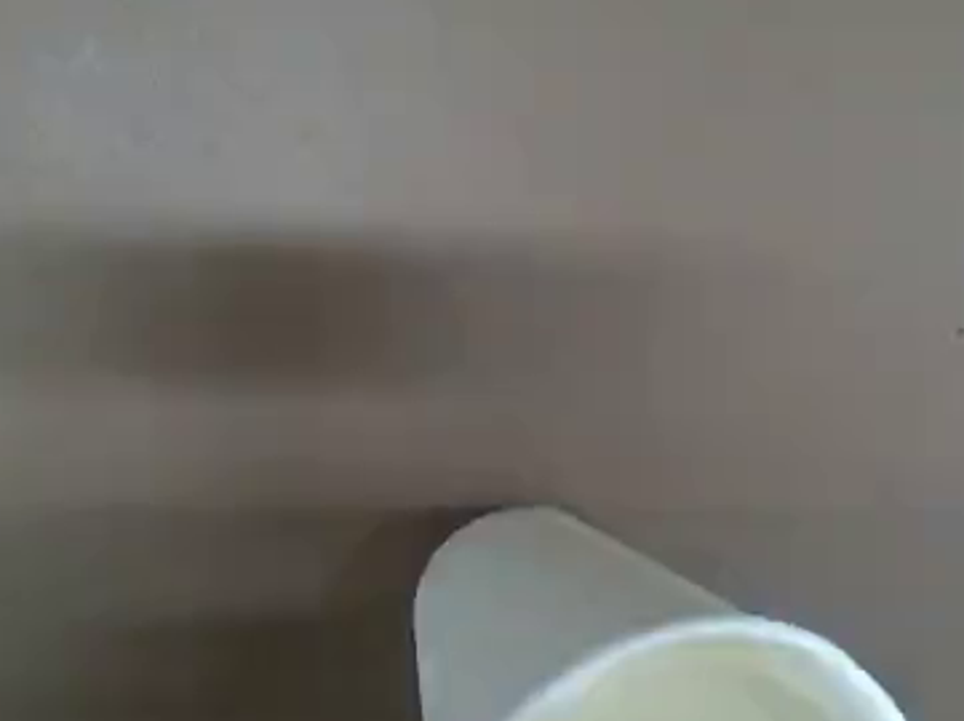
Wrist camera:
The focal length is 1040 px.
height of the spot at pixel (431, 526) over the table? It's 0.000 m up.
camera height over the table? The camera is at 0.232 m.
